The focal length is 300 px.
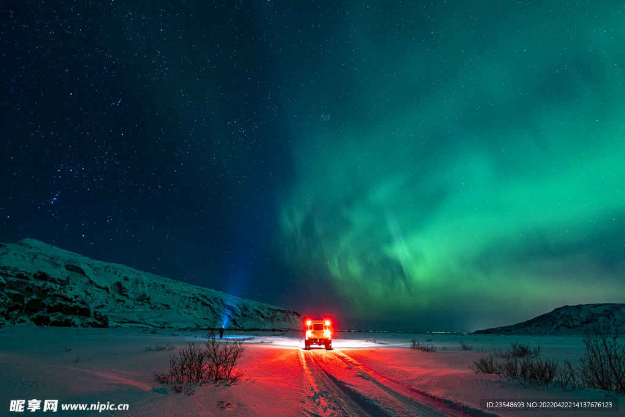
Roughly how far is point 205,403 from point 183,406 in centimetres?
51

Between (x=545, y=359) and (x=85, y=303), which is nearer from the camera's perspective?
(x=545, y=359)

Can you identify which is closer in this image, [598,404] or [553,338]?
[598,404]

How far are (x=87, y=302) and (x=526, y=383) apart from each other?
85656 mm

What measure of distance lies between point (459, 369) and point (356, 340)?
1445 inches

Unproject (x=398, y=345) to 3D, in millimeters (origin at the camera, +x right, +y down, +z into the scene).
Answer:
(9139, 14532, 32156)

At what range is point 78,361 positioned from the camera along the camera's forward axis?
40.8 ft

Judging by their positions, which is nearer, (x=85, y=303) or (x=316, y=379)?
(x=316, y=379)

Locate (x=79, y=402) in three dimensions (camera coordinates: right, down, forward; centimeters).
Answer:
(-447, 371, 582)

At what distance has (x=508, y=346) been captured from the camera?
3484 cm

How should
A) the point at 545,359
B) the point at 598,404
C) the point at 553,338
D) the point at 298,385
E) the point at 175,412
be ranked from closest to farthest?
the point at 175,412 → the point at 598,404 → the point at 298,385 → the point at 545,359 → the point at 553,338

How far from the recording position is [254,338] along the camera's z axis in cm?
4309

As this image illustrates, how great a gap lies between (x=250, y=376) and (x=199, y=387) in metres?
2.96

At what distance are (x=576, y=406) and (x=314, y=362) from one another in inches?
425

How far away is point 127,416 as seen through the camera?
196 inches

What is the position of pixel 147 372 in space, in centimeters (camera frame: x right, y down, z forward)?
(-580, 574, 1067)

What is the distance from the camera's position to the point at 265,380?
31.8ft

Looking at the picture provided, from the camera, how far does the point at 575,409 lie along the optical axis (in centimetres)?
615

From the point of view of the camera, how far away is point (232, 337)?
44.6m

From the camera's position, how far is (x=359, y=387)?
8.50 m

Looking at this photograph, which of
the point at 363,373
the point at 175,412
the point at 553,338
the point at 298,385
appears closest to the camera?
the point at 175,412

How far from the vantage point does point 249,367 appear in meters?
12.4

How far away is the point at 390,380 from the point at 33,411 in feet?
30.0
